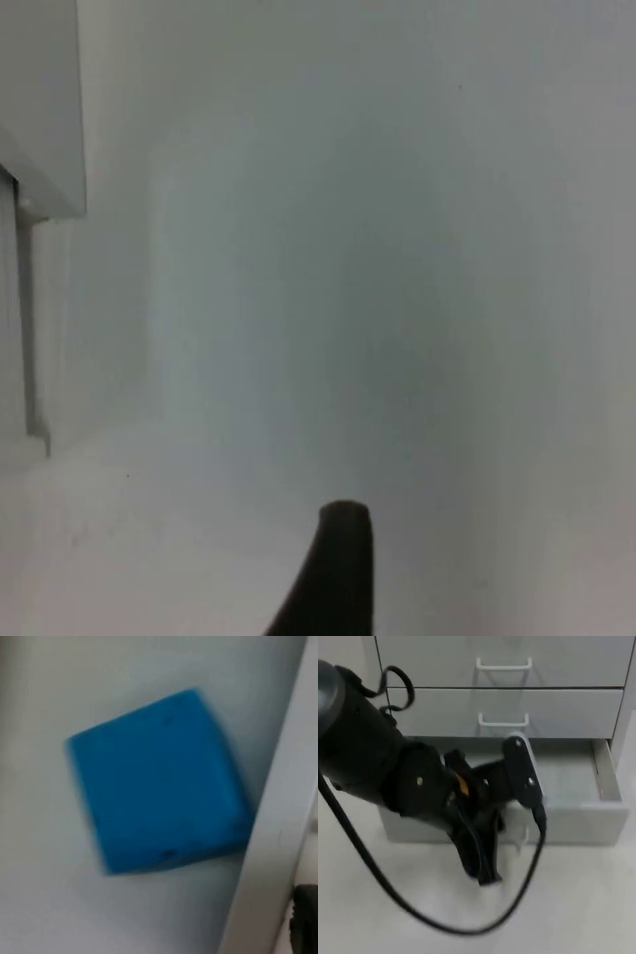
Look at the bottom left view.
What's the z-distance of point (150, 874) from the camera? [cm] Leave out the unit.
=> 18.9
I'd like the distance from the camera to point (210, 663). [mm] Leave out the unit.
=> 194
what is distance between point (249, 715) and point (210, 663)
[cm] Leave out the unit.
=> 3.3
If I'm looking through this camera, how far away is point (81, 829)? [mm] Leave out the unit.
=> 211
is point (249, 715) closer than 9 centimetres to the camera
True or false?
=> false
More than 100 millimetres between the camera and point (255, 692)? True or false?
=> true
